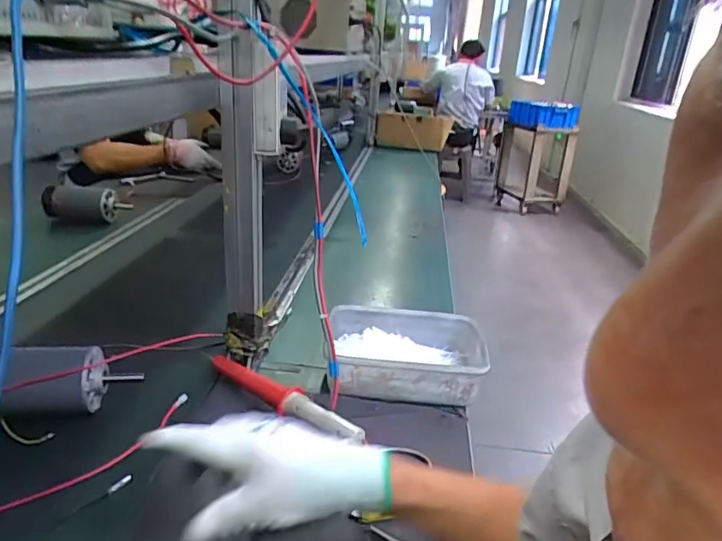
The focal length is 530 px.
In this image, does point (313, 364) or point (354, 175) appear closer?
point (313, 364)

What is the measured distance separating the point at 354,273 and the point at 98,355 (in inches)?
31.35

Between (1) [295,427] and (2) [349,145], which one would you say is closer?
(1) [295,427]

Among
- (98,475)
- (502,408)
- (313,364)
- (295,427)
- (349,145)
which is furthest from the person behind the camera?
(349,145)

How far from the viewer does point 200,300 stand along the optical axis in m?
0.973

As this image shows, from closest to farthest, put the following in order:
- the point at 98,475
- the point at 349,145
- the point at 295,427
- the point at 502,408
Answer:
the point at 295,427 < the point at 98,475 < the point at 502,408 < the point at 349,145

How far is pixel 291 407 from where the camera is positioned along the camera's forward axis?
2.082ft

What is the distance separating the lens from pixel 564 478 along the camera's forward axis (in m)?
0.279

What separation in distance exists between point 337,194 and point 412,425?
0.969 m

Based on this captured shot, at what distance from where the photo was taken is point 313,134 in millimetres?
709

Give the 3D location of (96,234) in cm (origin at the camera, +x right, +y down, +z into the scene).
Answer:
(-70.6, -9.5, 141.7)

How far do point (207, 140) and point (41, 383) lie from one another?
160.7 centimetres

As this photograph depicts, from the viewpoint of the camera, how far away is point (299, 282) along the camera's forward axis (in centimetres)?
105.2

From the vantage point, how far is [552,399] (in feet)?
7.027

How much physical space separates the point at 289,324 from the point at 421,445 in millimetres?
339

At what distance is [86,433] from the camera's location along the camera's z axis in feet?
2.151

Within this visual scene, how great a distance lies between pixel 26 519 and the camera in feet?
1.670

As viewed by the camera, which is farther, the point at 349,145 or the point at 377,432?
the point at 349,145

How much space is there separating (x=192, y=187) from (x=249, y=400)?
134.0 cm

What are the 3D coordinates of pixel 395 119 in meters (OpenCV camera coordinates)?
(0.176, -0.778, 2.736)

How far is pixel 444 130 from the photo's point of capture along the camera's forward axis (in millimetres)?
2846

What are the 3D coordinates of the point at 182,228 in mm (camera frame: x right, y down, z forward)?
(-471, -110, 1406)

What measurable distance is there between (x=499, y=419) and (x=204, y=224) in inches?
51.88
